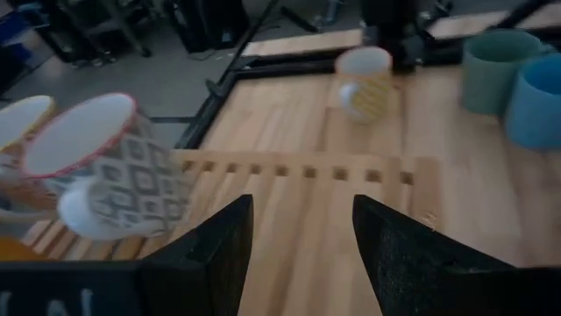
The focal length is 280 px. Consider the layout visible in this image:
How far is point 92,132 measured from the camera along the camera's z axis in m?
0.22

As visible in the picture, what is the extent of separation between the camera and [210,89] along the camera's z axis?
679mm

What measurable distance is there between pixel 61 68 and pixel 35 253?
173.38 inches

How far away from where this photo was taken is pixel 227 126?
1.969 ft

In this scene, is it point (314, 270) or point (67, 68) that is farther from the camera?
point (67, 68)

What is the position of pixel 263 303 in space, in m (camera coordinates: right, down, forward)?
(-0.013, 0.095, 0.188)

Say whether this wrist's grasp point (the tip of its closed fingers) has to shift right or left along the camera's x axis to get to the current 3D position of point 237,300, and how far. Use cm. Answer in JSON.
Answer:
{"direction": "left", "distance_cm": 2.3}

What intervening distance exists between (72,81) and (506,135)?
13.186 ft

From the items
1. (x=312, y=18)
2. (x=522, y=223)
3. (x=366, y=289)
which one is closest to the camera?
(x=366, y=289)

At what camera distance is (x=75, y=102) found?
9.392 feet

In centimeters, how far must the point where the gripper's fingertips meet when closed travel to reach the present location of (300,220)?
11.7

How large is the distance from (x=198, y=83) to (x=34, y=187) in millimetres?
2384

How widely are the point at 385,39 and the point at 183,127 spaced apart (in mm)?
1792

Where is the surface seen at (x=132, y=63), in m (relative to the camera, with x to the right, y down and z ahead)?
(-1.644, -1.062, 3.094)

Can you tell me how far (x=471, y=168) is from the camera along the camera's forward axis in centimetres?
39.5

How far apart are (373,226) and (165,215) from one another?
0.20 m

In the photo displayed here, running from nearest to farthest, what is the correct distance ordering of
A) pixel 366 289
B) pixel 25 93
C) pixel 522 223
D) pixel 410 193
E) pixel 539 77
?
pixel 366 289 < pixel 410 193 < pixel 522 223 < pixel 539 77 < pixel 25 93

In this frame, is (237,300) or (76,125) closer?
(237,300)

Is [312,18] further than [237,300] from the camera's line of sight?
Yes

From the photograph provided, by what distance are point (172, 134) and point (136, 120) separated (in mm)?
2003

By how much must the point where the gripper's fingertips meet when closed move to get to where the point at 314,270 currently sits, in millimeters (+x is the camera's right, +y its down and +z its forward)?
(12, 56, 84)

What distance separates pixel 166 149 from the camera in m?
0.23

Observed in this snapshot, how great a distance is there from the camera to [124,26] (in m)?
3.00

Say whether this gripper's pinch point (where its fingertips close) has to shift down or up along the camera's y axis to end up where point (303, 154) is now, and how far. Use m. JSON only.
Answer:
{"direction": "up", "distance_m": 0.024}

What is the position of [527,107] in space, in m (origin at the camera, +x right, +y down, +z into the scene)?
(0.313, -0.067, 0.358)

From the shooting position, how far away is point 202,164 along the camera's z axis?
29.5 cm

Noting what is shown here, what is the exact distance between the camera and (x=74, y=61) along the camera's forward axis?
338.5cm
